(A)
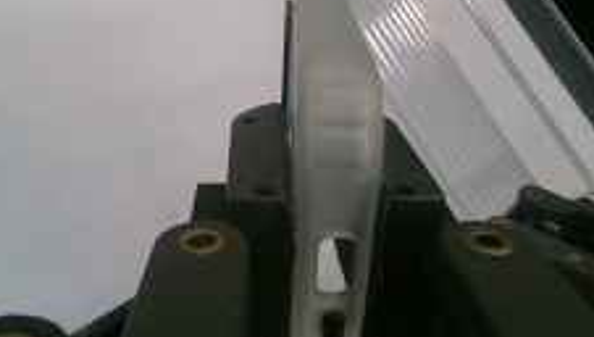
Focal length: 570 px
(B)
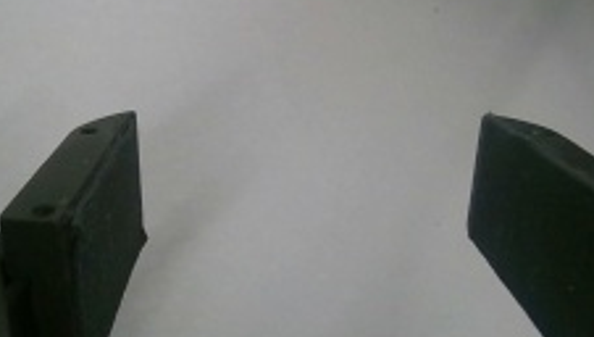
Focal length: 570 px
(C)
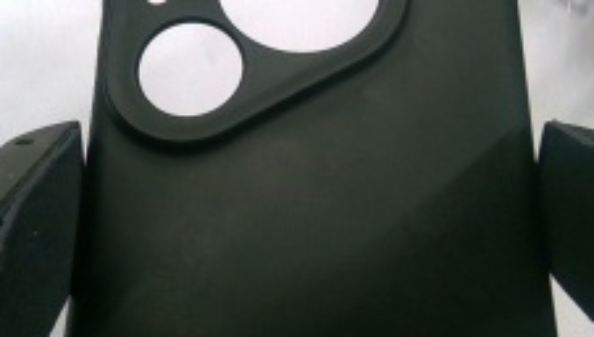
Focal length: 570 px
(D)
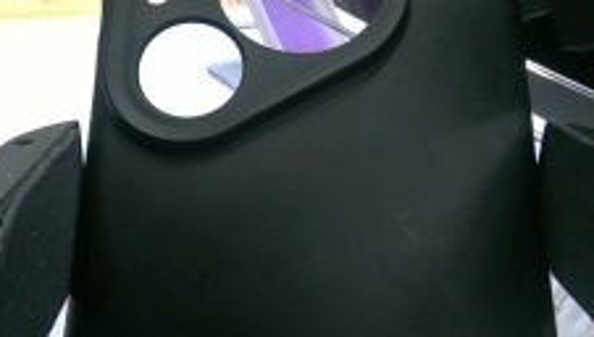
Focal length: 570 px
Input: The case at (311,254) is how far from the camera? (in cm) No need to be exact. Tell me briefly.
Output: Depth: 8cm.
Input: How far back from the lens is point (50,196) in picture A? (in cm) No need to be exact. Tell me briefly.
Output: Depth: 20cm.
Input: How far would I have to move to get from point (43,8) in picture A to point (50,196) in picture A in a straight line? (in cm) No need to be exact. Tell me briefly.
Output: About 8cm.
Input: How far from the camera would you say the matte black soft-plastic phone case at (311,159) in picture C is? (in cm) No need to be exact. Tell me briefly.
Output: Somewhere near 9cm.
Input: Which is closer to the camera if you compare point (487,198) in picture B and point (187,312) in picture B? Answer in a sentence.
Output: Point (487,198) in picture B sits closer.
